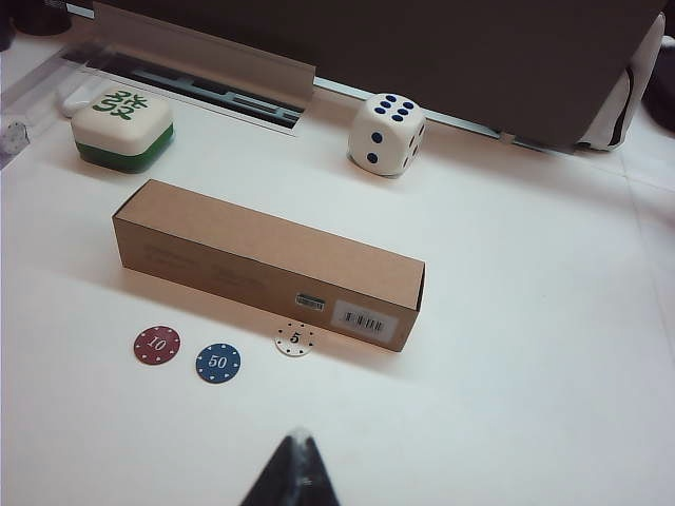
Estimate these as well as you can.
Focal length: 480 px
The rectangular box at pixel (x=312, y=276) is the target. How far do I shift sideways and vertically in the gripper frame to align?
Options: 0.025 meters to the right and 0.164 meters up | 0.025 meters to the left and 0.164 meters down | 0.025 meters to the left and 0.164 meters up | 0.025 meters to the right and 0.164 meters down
0.025 meters to the left and 0.164 meters down
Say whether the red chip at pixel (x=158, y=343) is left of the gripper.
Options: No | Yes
Yes
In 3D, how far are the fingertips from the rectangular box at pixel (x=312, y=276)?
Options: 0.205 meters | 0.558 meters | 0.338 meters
0.338 meters
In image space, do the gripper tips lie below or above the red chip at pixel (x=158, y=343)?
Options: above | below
below
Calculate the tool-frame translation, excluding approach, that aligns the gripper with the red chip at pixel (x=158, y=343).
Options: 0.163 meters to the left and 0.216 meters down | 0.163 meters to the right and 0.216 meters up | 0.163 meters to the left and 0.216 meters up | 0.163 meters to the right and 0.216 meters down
0.163 meters to the left and 0.216 meters down
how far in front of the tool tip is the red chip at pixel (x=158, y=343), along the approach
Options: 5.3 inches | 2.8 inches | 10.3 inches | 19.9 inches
10.3 inches
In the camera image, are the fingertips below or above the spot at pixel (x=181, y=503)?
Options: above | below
above
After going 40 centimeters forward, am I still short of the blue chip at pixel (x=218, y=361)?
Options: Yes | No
No
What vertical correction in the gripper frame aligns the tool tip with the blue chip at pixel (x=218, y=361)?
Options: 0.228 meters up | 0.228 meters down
0.228 meters down
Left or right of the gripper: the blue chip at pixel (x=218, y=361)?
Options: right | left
left
